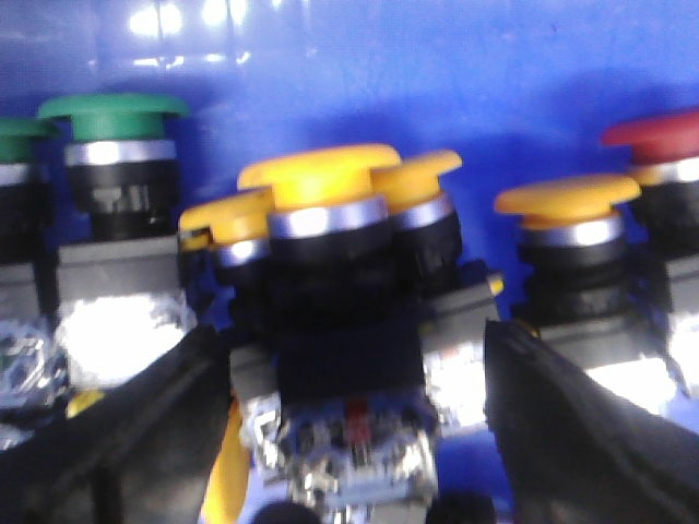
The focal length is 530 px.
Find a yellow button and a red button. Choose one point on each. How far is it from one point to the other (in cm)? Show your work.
Yellow button: pixel (409, 185), depth ≈ 14.5 cm
Red button: pixel (659, 139), depth ≈ 14.5 cm
Difference in the image plane ≈ 6.8 cm
Depth difference = 14.5 - 14.5 = 0.0 cm
Total distance = sqrt(difference in the image plane^2 + depth difference^2) = sqrt(6.8^2 + 0.0^2) = 6.8 cm
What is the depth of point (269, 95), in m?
0.170
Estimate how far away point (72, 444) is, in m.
0.070
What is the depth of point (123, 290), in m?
0.145
